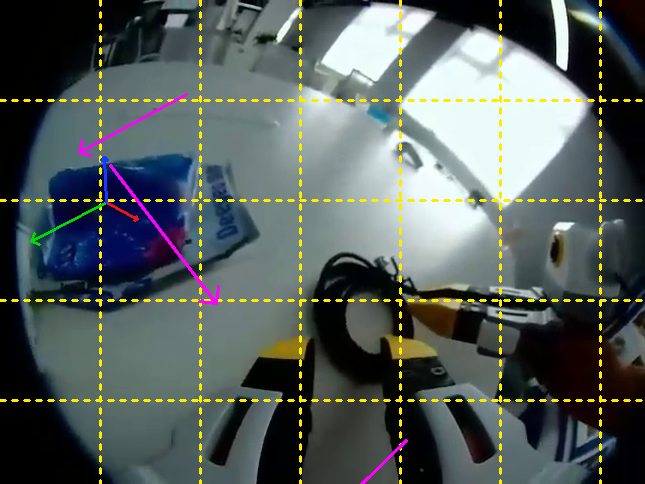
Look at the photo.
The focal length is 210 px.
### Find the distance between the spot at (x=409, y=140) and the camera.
124.3 centimeters

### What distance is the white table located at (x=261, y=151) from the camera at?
25.7 centimeters

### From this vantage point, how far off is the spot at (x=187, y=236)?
12.5 centimeters

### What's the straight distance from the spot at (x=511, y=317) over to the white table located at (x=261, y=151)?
32.6 centimeters

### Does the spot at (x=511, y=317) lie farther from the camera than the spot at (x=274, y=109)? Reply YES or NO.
NO

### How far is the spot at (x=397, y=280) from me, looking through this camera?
21.3 centimeters

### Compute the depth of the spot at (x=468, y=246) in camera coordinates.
50.7 centimeters

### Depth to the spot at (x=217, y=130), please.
23.3 centimeters

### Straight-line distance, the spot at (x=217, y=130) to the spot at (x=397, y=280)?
31.1 centimeters

